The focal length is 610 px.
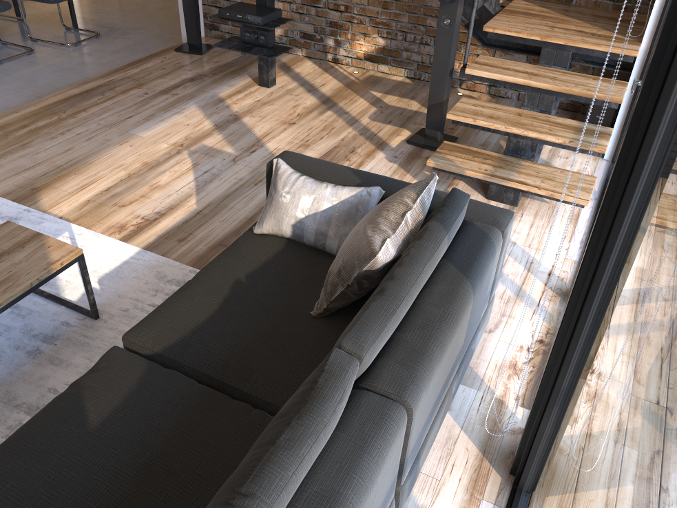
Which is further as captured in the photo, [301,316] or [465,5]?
[465,5]

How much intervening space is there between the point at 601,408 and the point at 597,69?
13.9ft

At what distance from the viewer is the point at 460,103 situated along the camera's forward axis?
3646 millimetres

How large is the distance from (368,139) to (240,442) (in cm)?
278

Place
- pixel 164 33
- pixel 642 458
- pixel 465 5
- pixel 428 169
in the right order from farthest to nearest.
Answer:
1. pixel 164 33
2. pixel 465 5
3. pixel 428 169
4. pixel 642 458

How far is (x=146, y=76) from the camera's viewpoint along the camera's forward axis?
4.83m

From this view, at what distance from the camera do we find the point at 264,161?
12.3ft

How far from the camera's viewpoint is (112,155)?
3.71 metres

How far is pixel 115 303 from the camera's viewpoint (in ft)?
8.54

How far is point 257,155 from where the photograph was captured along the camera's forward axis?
12.5ft

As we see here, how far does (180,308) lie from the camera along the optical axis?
2053 millimetres

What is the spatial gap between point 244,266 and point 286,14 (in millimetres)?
3667

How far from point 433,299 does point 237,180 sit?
2013 millimetres

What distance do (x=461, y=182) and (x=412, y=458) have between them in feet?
7.25

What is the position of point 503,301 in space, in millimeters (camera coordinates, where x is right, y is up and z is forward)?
(737, -211, 2734)

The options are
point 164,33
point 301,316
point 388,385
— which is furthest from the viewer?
point 164,33

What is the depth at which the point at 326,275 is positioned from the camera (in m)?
2.05

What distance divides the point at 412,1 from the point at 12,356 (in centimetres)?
379

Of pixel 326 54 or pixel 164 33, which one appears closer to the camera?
pixel 326 54

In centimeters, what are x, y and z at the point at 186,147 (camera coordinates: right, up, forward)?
(-95, 67, 385)

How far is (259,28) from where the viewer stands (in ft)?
14.5

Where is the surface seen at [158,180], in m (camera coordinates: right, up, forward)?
(-1.03, 0.42, 3.49)

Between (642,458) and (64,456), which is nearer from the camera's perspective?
(642,458)
